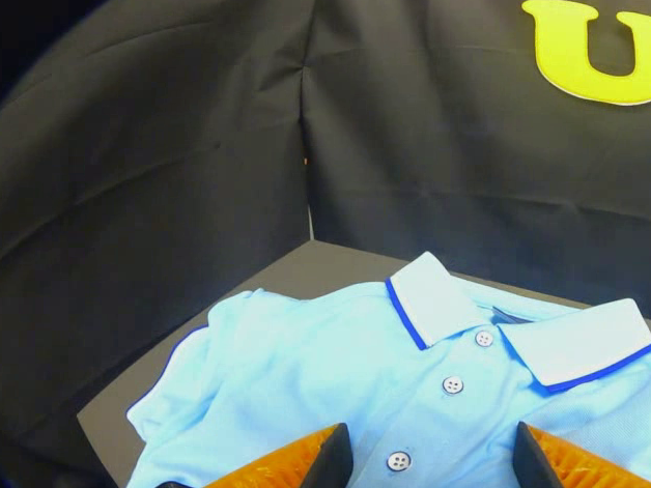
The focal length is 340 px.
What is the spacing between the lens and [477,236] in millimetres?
698

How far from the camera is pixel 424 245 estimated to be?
0.760 m

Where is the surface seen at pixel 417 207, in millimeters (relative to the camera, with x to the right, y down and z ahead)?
(198, -95, 732)

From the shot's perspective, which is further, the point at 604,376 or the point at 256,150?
the point at 256,150

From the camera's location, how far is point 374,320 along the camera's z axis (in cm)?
19.2

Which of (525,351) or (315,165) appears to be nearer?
(525,351)

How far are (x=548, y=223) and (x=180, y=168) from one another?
0.765 meters

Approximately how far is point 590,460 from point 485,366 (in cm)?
8.0

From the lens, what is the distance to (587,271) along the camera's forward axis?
0.577 metres

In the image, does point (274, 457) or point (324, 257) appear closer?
point (274, 457)

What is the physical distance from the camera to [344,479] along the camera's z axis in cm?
10.8

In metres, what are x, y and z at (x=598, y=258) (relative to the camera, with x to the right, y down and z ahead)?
(0.569, 0.012, 0.552)

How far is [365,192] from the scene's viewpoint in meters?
0.753

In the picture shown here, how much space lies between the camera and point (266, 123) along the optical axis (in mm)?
681

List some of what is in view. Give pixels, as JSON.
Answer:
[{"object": "polo shirt", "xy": [433, 424]}, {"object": "cloth wall", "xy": [185, 123]}, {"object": "small buttons", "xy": [452, 384]}]

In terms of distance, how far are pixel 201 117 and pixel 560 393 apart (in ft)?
2.387

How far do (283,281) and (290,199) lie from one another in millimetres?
460

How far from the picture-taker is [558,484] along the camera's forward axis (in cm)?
5.8
